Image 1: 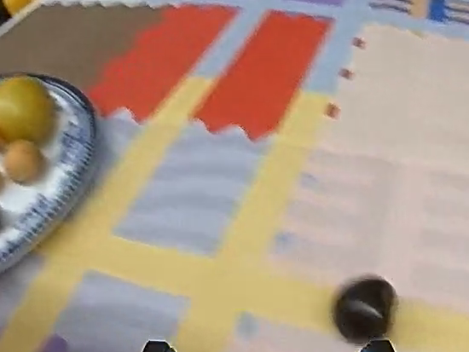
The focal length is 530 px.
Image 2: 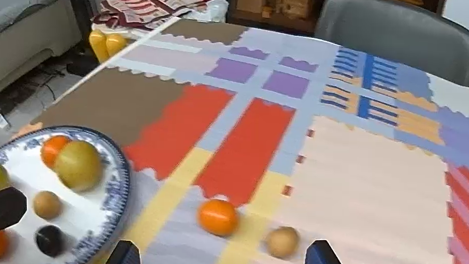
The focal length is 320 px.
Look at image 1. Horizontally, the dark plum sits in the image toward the right.
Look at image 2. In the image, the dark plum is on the left.
